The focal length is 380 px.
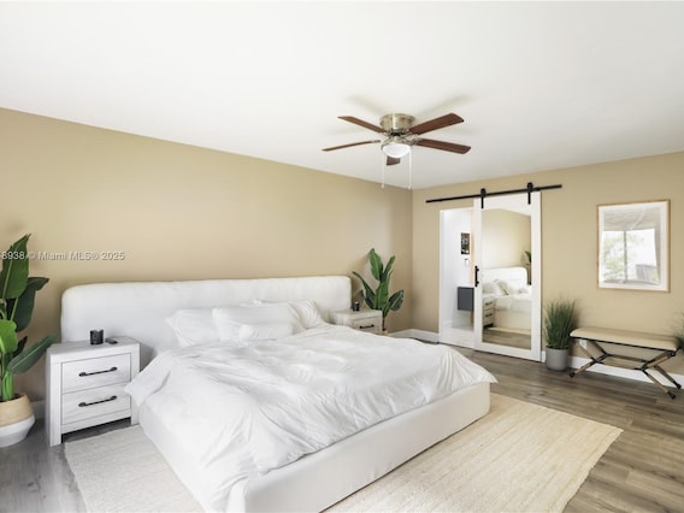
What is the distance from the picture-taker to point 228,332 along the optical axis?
3515 millimetres

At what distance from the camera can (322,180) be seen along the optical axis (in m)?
5.21

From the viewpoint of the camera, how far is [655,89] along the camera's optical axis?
256cm

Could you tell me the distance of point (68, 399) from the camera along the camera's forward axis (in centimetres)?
287

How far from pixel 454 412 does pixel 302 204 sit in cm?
316

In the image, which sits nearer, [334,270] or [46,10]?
[46,10]

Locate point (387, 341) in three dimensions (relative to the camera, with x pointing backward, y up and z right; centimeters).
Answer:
(-333, -75, 41)

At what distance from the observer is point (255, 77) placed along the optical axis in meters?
2.54

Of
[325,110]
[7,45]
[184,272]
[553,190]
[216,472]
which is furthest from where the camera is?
[553,190]

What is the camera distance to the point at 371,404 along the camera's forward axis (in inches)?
92.3

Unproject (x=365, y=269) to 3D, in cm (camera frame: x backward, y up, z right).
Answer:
(-578, -19, 37)

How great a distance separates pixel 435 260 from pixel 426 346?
10.7 ft

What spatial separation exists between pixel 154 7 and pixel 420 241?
5.17 m

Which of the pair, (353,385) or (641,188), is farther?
(641,188)

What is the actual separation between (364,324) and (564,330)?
2.46 meters

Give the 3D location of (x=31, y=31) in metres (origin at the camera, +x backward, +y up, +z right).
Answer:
(-2.10, 1.21, -1.67)

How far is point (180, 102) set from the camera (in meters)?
2.98

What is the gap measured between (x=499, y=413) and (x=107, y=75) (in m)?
3.99

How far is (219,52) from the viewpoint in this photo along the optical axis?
225 centimetres

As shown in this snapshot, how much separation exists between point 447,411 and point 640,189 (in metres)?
3.58

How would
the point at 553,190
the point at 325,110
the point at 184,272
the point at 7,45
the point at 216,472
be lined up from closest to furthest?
1. the point at 216,472
2. the point at 7,45
3. the point at 325,110
4. the point at 184,272
5. the point at 553,190

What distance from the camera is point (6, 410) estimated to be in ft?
9.12
